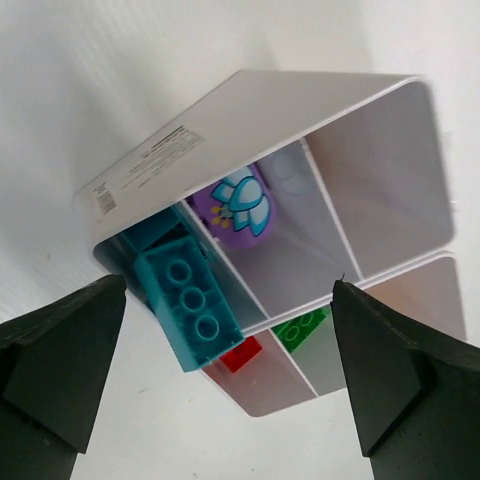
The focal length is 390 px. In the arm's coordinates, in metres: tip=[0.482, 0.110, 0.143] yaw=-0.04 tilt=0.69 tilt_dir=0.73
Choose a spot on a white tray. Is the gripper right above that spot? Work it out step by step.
White tray: at (223, 120)
Spot straight below the gripper: (181, 244)
Gap right in the image ≈ 0.036 m
Gap up in the image ≈ 0.051 m
Image right, in the arm's axes = (cos(yaw), sin(yaw)) = (cos(-0.04), sin(-0.04)) = (0.999, -0.040)
Image up, in the arm's axes = (-sin(yaw), cos(yaw)) = (0.040, 0.999)
Move = gap right × image right + gap up × image up = 0.036 × (0.999, -0.040) + 0.051 × (0.040, 0.999) = (0.038, 0.050) m
Goal = tip + move = (0.482, 0.110) + (0.038, 0.050) = (0.520, 0.160) m
Length of the move = √(0.038² + 0.050²) = 0.063 m
Lined up (within 0.02 m)? 0.063 ≥ 0.02, so no
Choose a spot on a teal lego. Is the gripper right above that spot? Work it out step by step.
Teal lego: at (184, 301)
Spot straight below the gripper: (181, 244)
Gap right in the image ≈ -0.005 m
Gap up in the image ≈ -0.023 m
Image right, in the arm's axes = (cos(yaw), sin(yaw)) = (cos(-0.04), sin(-0.04)) = (0.999, -0.040)
Image up, in the arm's axes = (-sin(yaw), cos(yaw)) = (0.040, 0.999)
Move = gap right × image right + gap up × image up = -0.005 × (0.999, -0.040) + (-0.023) × (0.040, 0.999) = (-0.006, -0.023) m
Goal = tip + move = (0.482, 0.110) + (-0.006, -0.023) = (0.476, 0.087) m
Length of the move = √((-0.006)² + (-0.023)²) = 0.024 m
Lined up (within 0.02 m)? 0.024 ≥ 0.02, so no
